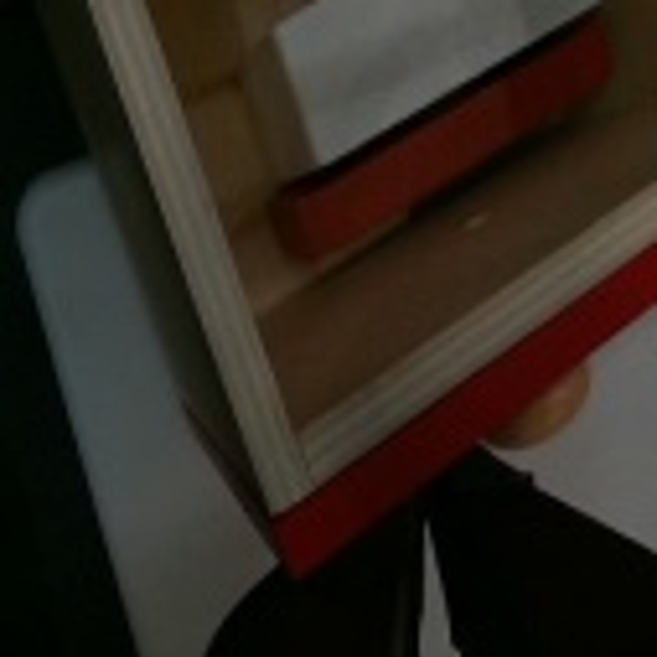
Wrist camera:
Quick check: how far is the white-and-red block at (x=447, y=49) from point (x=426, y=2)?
0.8 cm.
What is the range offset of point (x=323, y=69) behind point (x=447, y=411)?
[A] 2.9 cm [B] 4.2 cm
[B] 4.2 cm
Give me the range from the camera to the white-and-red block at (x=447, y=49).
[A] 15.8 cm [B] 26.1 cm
[A] 15.8 cm
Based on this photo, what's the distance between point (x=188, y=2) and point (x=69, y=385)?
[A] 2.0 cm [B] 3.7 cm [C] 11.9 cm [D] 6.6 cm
[D] 6.6 cm
